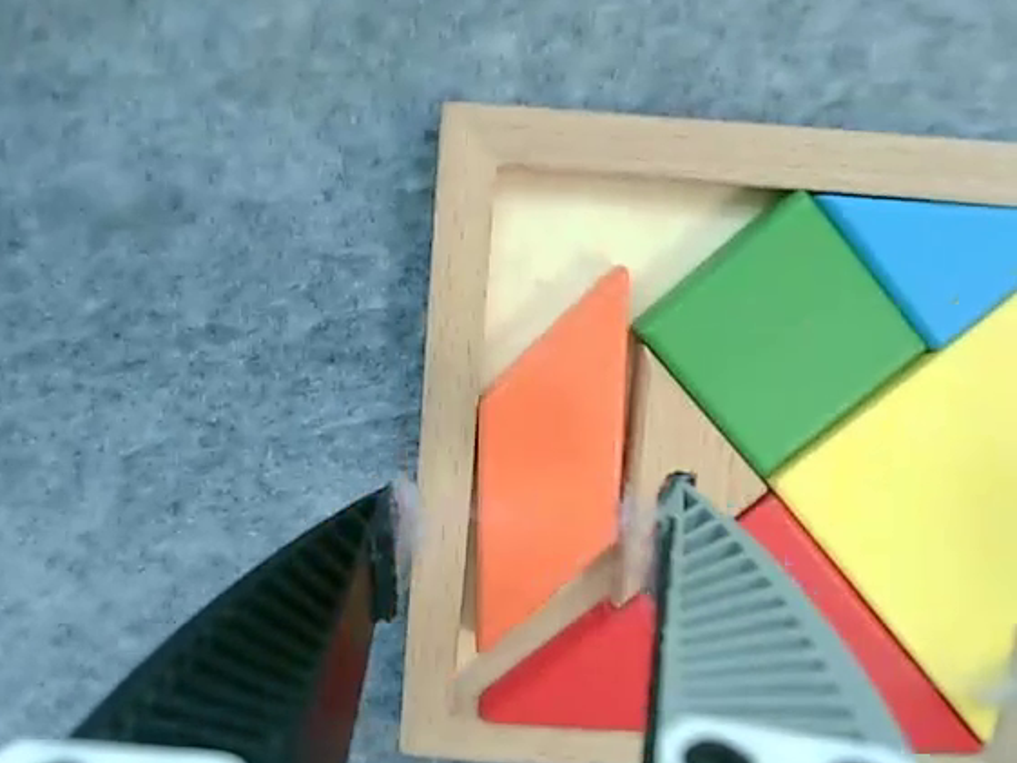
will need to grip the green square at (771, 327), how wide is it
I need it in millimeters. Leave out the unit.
35
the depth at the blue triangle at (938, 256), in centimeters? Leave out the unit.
13.7
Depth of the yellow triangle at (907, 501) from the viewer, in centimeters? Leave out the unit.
14.5
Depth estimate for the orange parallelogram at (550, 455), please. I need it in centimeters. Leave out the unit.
14.4
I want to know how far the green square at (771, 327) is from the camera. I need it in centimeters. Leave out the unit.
13.9
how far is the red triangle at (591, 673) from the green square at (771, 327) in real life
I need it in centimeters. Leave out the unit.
7.0
